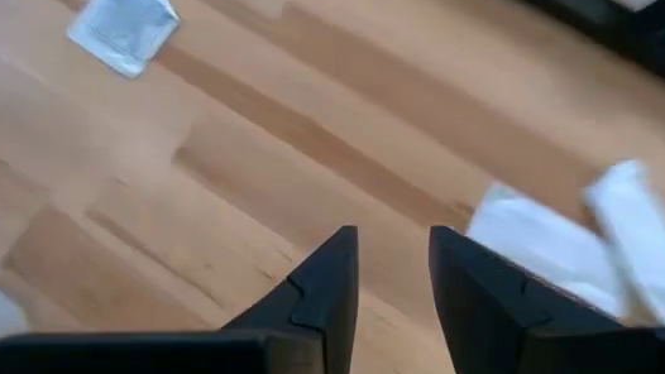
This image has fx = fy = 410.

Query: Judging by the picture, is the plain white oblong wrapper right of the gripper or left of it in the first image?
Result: Right
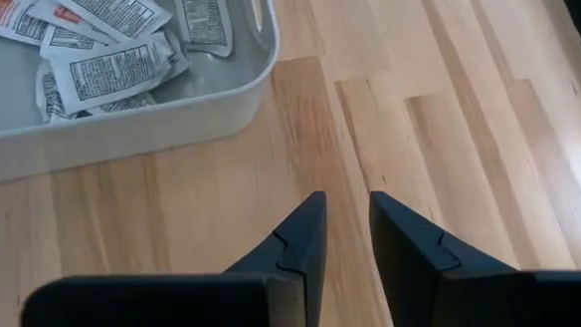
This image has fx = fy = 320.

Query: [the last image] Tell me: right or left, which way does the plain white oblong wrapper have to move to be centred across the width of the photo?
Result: Right
